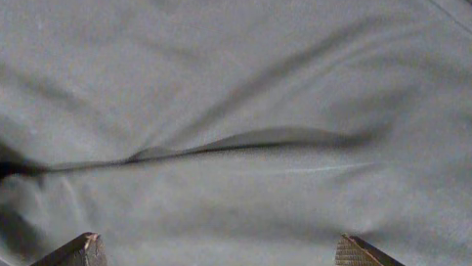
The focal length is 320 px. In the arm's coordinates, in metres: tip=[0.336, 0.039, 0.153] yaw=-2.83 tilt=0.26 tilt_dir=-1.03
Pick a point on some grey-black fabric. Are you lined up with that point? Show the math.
Grey-black fabric: at (228, 110)
Where the gripper would land: (233, 141)
Offset right in the picture ≈ -0.004 m
Offset up in the picture ≈ 0.026 m
Picture right, in the arm's axes = (cos(yaw), sin(yaw)) = (cos(-2.83), sin(-2.83)) = (-0.952, -0.307)
Picture up, in the arm's axes = (-sin(yaw), cos(yaw)) = (0.307, -0.952)
Move = offset right × picture right + offset up × picture up = -0.004 × (-0.952, -0.307) + 0.026 × (0.307, -0.952) = (0.012, -0.024) m
Target = tip + move = (0.336, 0.039) + (0.012, -0.024) = (0.348, 0.015) m
Length of the move = √(0.012² + (-0.024)²) = 0.027 m
Lined up (within 0.02 m)? 0.027 ≥ 0.02, so no
